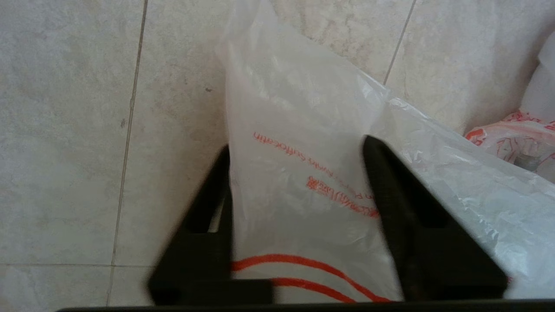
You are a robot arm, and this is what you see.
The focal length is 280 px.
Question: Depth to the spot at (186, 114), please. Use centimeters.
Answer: That's 33.0 cm.

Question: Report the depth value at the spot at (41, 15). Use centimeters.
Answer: Maybe 26.1 cm.

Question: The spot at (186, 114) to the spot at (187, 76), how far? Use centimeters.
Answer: Somewhere around 4.3 cm.

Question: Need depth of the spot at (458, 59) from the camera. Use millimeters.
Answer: I'd say 398 mm.

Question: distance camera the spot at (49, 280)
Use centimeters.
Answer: Maybe 34.9 cm.

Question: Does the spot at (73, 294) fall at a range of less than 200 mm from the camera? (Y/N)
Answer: N

